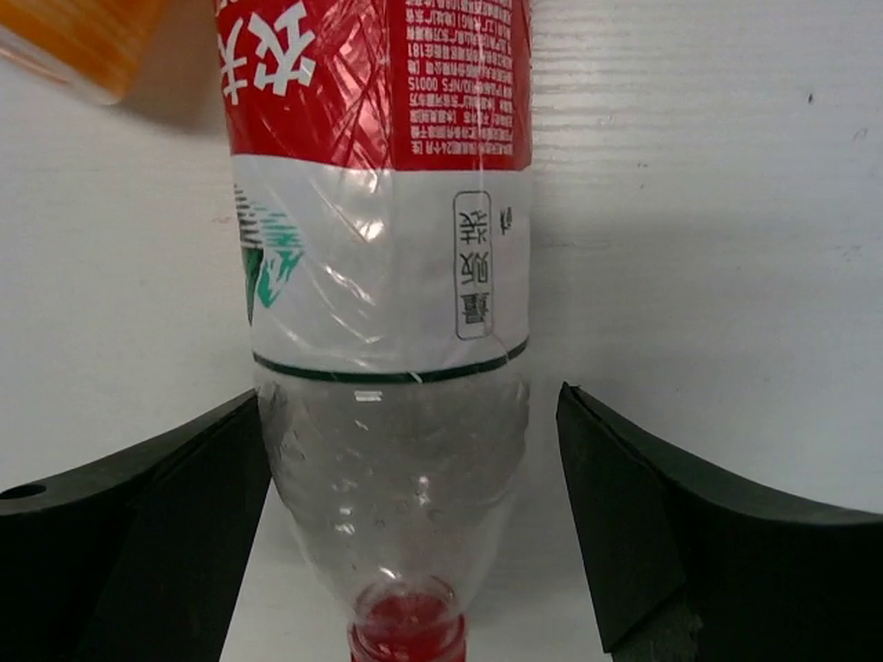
Operator: Am I to the right of the orange juice bottle, meaning I should slide left? Format: JSON
Robot: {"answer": true}
Operator: Forward distance along the tool axis, fingertips to the orange juice bottle? Use centimetres. Roughly is fine. Format: JSON
Robot: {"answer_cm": 2}
